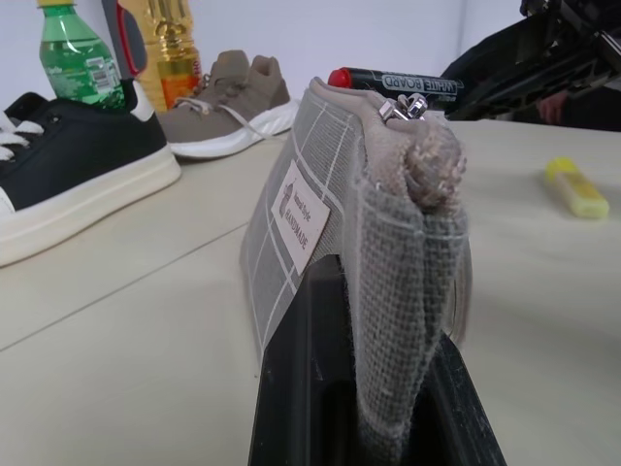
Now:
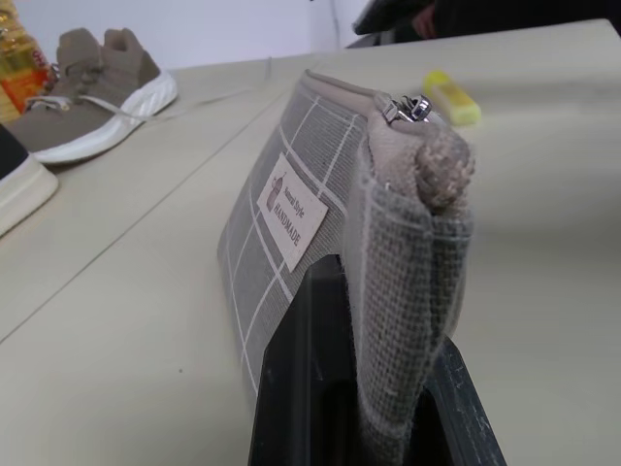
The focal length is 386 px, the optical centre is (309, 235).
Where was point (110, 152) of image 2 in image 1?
[229, 158]
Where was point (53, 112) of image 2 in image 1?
[195, 113]
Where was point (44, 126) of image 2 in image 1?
[184, 123]
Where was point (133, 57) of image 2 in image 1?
[272, 82]
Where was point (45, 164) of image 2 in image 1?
[175, 155]
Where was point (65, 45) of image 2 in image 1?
[221, 61]
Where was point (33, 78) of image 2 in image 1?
[187, 82]
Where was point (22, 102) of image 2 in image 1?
[172, 100]
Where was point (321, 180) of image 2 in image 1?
moved
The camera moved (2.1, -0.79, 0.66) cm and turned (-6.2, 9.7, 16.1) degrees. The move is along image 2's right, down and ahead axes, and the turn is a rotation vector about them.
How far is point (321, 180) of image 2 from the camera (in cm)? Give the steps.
Same point in image 1: it moved, so can't triangulate
Depth ≈ 12.3 cm
